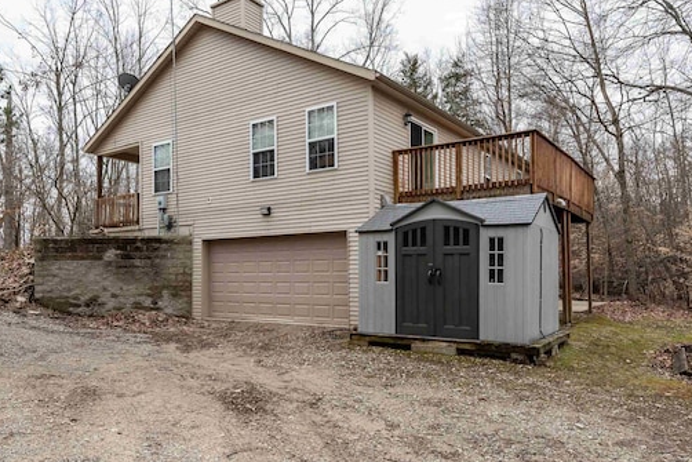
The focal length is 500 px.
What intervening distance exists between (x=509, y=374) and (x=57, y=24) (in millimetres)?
21010

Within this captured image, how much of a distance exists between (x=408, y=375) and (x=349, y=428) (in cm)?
222

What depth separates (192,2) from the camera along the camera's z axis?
22.8 meters

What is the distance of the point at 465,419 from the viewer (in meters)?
4.79

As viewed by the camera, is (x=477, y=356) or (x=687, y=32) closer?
(x=477, y=356)

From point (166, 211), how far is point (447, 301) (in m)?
8.43

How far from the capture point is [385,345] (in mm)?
8299

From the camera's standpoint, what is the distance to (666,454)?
394 cm

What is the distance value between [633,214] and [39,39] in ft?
77.2

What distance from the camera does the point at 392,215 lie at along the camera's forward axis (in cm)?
890

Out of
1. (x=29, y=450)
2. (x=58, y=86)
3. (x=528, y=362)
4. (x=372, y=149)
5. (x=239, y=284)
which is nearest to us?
(x=29, y=450)

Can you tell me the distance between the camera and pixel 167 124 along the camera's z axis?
13467 mm

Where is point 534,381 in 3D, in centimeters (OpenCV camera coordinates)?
(244, 195, 629)

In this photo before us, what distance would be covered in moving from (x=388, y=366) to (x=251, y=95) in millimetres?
7644

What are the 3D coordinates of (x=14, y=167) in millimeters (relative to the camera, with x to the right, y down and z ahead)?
(-14529, -2751, 22195)

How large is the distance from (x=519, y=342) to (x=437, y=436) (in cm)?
331

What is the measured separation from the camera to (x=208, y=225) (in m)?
12.4

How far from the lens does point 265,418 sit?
475cm

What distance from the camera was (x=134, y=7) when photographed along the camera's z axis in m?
21.8

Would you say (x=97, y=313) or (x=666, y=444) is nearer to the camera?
(x=666, y=444)

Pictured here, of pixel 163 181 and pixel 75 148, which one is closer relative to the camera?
pixel 163 181

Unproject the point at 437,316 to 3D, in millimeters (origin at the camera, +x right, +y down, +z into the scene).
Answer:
(1475, 1377, 7867)

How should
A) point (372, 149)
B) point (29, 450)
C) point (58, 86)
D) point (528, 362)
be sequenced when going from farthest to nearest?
1. point (58, 86)
2. point (372, 149)
3. point (528, 362)
4. point (29, 450)
